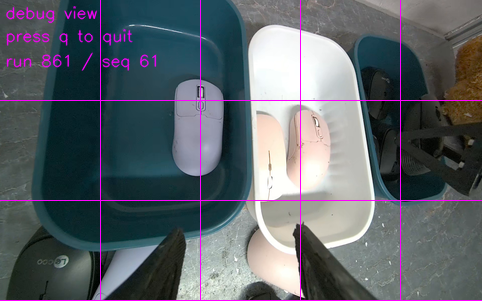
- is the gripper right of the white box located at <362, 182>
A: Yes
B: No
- B: No
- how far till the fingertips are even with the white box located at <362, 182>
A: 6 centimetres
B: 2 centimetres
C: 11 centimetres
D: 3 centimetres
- C: 11 centimetres
